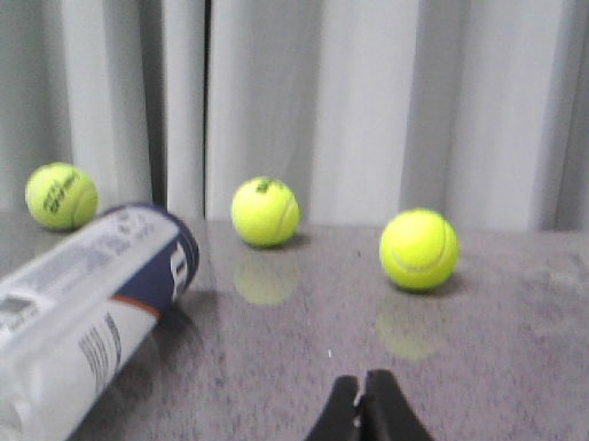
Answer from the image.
**Question:** Compute the lateral displacement of the ball at (418, 243) from the center of the fingertips. I need it in metres. Use signs: + is right.
**Answer:** +0.040

**Question:** Along the approach direction, how far is the ball at (418, 243) past the fingertips? I need it in metres.
**Answer:** 0.339

